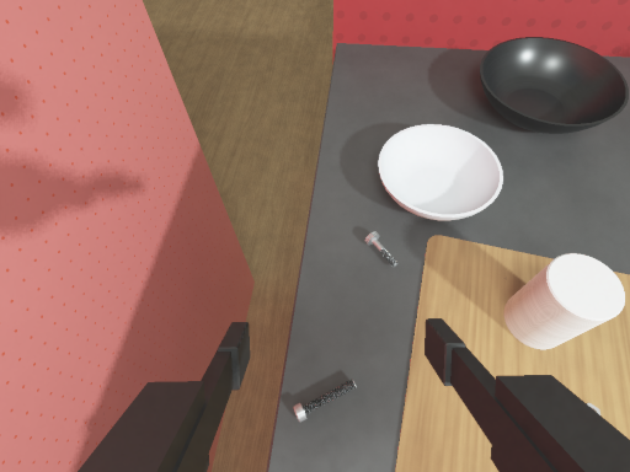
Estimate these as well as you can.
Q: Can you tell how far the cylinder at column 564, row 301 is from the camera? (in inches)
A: 9.8 in
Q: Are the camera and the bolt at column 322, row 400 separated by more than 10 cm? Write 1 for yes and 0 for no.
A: 1
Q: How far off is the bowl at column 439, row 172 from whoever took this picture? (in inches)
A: 15.7 in
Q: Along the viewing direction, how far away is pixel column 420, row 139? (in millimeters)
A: 402 mm
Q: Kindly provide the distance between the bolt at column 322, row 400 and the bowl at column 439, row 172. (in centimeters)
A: 25.7 cm
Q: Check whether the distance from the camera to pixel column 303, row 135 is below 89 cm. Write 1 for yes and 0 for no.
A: 0
